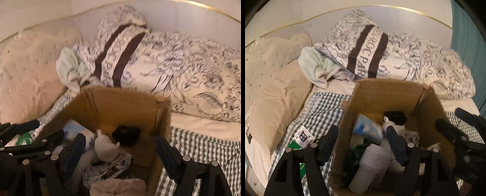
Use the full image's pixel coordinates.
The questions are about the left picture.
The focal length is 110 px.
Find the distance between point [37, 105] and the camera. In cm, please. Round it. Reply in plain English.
In camera coordinates, point [37, 105] has a depth of 39 cm.
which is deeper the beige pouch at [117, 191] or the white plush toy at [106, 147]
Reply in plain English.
In terms of distance to the camera, between the beige pouch at [117, 191] and the white plush toy at [106, 147] the larger belongs to the white plush toy.
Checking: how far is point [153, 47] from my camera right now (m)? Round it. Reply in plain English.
Seen from the camera, point [153, 47] lies at a depth of 0.37 m.
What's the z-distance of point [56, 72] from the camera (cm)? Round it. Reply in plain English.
From the viewpoint of this photo, point [56, 72] is 54 cm away.
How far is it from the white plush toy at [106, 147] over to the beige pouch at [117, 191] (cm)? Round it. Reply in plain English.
The beige pouch at [117, 191] lies at a distance from the white plush toy at [106, 147] of about 11 cm.
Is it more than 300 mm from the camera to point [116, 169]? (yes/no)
No
